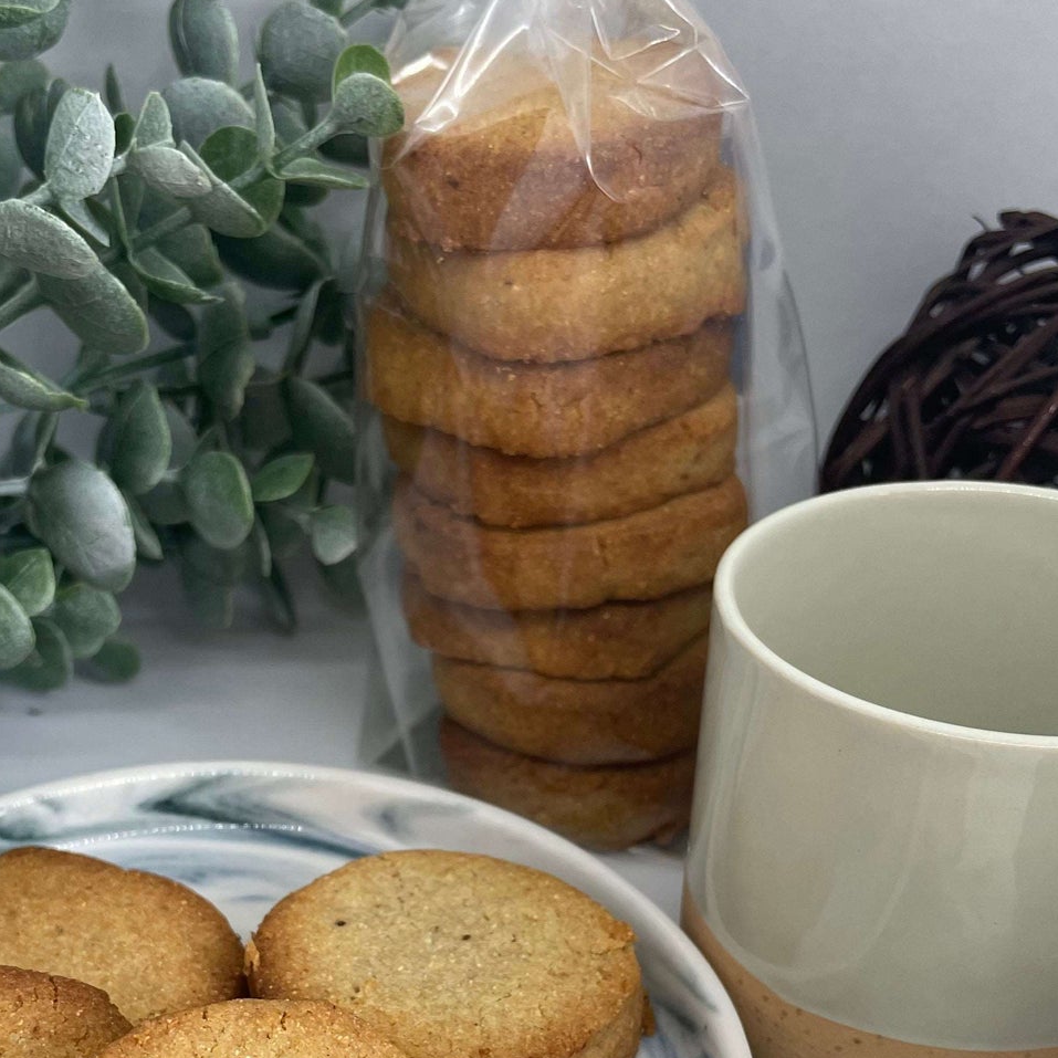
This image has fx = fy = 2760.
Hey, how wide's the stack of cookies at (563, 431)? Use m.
Somewhere near 0.057 m.
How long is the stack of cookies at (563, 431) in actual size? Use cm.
12.8 cm or so.
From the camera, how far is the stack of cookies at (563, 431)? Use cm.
Around 45.0 cm.
